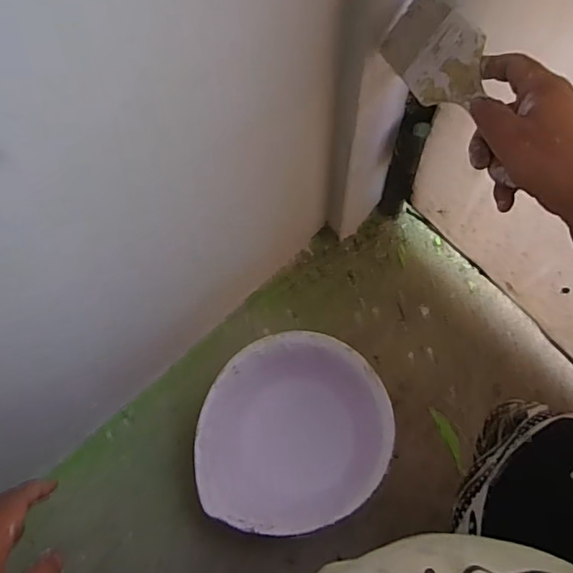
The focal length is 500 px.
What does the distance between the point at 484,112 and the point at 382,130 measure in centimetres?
24.4

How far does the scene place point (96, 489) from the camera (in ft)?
2.321

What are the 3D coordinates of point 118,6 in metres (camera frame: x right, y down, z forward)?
(-0.197, -0.328, 0.580)

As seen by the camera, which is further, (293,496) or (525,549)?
(293,496)

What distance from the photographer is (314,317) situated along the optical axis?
78.0 centimetres

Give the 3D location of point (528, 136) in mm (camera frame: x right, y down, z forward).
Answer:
(159, -98, 324)

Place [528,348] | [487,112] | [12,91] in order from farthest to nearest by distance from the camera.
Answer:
[528,348] → [12,91] → [487,112]

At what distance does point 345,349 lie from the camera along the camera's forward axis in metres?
0.635

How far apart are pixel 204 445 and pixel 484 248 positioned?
0.428 meters

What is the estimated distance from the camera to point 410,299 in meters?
0.785

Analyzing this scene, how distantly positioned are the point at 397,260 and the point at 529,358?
24.6 cm

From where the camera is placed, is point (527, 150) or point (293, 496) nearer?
point (527, 150)

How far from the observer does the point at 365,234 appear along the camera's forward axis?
0.818m

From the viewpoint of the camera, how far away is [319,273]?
0.795 metres

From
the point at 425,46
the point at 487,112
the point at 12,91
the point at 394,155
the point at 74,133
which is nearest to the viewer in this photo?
the point at 487,112

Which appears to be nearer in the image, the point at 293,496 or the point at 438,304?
the point at 293,496

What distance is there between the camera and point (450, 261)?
804 mm

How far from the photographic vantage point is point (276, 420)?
0.705m

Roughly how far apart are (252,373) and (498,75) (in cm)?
45.0

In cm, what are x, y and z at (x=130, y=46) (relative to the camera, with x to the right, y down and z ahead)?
(-18.8, -28.9, 59.6)

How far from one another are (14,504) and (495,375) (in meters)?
0.643

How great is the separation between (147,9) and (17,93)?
0.642ft

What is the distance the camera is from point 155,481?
712 mm
